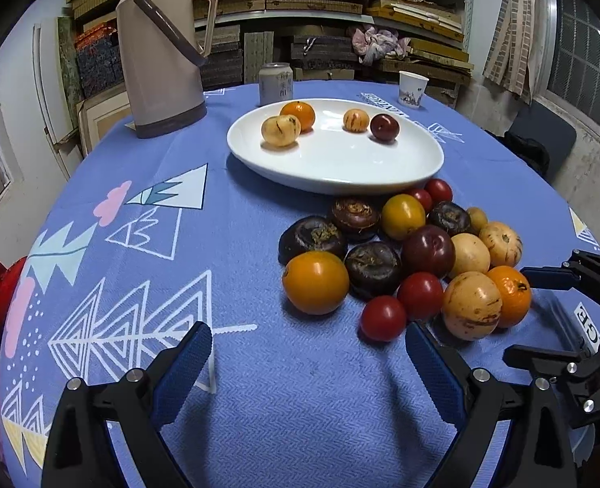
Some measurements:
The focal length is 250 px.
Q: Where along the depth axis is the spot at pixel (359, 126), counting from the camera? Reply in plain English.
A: Somewhere near 31.5 centimeters.
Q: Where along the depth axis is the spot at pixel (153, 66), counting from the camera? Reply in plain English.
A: Somewhere near 28.8 centimeters.
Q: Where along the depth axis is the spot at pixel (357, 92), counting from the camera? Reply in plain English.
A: Somewhere near 53.8 centimeters.
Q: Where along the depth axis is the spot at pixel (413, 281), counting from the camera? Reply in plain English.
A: Somewhere near 13.7 centimeters.
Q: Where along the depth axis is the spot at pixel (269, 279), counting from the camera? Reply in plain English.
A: Somewhere near 17.1 centimeters.
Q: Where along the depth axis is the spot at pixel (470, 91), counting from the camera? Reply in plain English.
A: Somewhere near 122.4 centimeters.
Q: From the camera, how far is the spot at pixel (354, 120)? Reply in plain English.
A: Roughly 31.2 centimeters.
